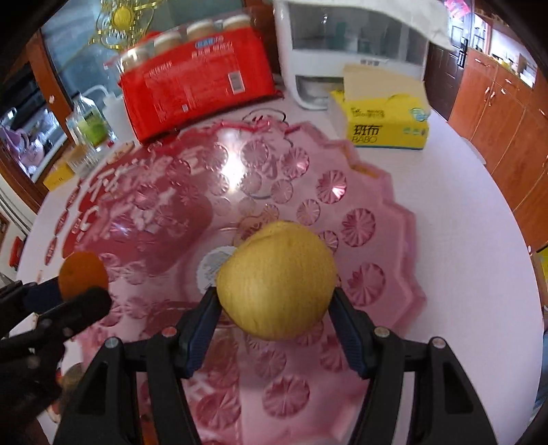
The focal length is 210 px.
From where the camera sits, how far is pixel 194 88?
27.8 centimetres

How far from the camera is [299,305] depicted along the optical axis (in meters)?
0.090

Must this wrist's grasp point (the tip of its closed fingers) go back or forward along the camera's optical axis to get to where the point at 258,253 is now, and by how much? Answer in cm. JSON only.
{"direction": "back", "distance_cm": 3.1}

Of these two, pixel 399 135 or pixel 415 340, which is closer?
pixel 415 340

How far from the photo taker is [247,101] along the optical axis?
33.2 centimetres

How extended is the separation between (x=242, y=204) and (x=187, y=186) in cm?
6.4

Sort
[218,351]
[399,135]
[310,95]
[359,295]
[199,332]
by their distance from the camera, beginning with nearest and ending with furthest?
1. [199,332]
2. [359,295]
3. [218,351]
4. [399,135]
5. [310,95]

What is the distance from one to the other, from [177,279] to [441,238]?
27.8 centimetres

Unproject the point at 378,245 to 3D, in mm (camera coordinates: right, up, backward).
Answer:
(67, -7, -124)

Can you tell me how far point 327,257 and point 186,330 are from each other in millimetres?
74

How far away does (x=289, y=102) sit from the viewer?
0.340 meters

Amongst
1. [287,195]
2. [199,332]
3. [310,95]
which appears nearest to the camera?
[199,332]

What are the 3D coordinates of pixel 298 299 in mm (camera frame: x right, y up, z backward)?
(11, -28, -90)

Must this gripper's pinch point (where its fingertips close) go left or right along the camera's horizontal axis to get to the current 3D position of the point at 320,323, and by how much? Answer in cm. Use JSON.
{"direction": "right", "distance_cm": 2.9}

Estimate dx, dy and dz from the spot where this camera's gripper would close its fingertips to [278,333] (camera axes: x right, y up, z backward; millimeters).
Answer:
(1, -10, 36)

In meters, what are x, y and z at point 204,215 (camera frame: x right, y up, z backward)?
(-0.074, 0.022, -0.212)

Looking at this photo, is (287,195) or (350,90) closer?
(287,195)

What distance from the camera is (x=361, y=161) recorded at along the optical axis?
0.146 m

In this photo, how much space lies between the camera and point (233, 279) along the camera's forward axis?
9.8 cm

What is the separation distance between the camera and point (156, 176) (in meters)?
0.190

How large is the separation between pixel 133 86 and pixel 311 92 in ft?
1.035

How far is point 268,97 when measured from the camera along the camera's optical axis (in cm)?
34.9

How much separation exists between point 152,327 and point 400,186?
30.9cm

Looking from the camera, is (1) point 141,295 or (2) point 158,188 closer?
(1) point 141,295

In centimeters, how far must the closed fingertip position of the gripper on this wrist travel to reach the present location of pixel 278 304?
4.1

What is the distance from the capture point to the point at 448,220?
0.183m

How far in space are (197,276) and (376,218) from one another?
158 mm
